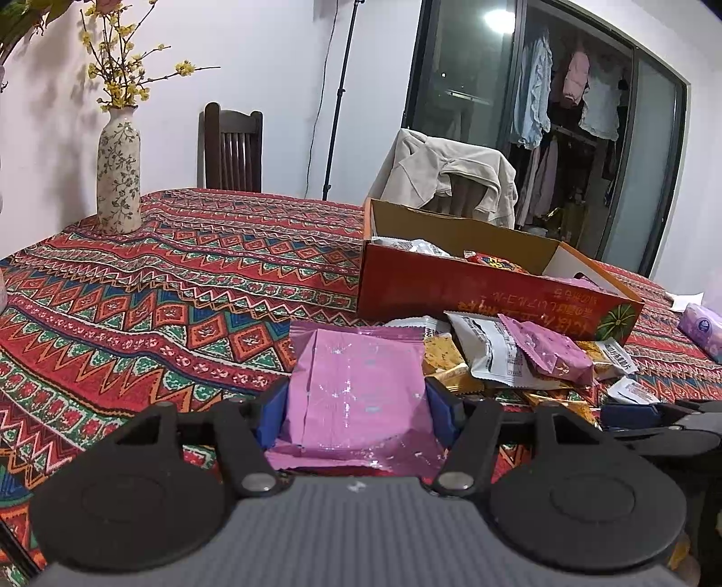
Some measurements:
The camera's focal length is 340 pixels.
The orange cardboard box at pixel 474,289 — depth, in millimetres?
279 millimetres

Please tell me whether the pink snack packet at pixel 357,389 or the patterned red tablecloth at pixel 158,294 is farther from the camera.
the patterned red tablecloth

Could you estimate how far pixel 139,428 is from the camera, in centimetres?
7.4 centimetres

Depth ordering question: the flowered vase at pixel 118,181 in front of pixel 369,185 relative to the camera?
yes

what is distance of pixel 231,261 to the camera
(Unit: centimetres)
37.0 centimetres

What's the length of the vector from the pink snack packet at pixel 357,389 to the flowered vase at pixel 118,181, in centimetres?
46.0 centimetres

